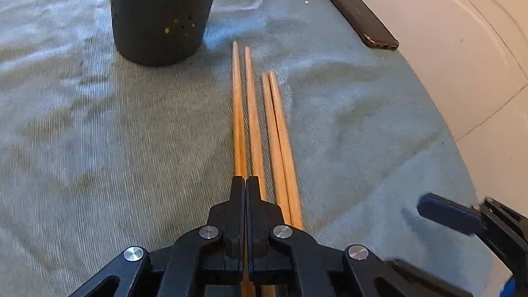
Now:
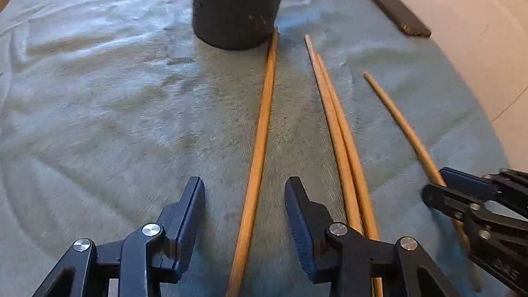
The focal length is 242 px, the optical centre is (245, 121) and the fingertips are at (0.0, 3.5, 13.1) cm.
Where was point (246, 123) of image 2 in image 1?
[150, 158]
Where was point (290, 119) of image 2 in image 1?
[203, 156]
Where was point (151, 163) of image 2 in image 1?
[52, 201]
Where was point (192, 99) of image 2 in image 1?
[97, 128]
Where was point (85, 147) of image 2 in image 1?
out of view
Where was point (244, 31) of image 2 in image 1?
[163, 44]
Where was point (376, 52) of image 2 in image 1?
[328, 67]
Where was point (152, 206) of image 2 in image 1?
[54, 247]
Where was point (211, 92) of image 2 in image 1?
[117, 120]
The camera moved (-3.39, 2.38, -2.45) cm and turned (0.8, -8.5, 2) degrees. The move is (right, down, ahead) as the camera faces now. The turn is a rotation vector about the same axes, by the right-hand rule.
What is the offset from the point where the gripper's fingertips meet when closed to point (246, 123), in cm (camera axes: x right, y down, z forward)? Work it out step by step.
Match in image 1: (150, 158)
Lens distortion: too large to triangulate
Depth by eye ≈ 16.0 cm
Right of the camera = (x - centre x) * depth / focal length = (246 - 245) * 16.0 / 242 = 0.1 cm
Down from the camera = (y - centre y) * depth / focal length = (123 - 121) * 16.0 / 242 = 0.1 cm
From the fingertips = (right, down, depth) - fingertips = (0.1, 0.1, 16.0) - (0.0, 3.5, 13.1) = (0.1, -3.4, 2.9) cm
Is that point where the fingertips would close? no
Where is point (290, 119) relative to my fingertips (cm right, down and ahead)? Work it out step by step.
Match in image 1: (203, 156)
Lens distortion: small
Without the rotation = (203, 156) rotated by (-0.8, 8.5, -2) degrees = (241, 160)
Parallax in x = 241 - 290 = -49 px
Pixels from centre = 241 - 245 = -4 px
Depth = (focal length * move right - pixels from centre * move ahead) / parallax = (242 * (-3.39) - (-4) * (-2.45)) / (-49) = (-820.38 - 9.8) / (-49) = -830.18 / (-49) = 16.9 cm
Right of the camera = (x - centre x) * depth / focal length = (290 - 245) * 16.9 / 242 = 3.1 cm
Down from the camera = (y - centre y) * depth / focal length = (119 - 121) * 16.9 / 242 = -0.1 cm
From the fingertips = (right, down, depth) - fingertips = (3.1, -0.1, 16.9) - (0.0, 3.5, 13.1) = (3.1, -3.6, 3.8) cm
Is that point where the fingertips would close? no
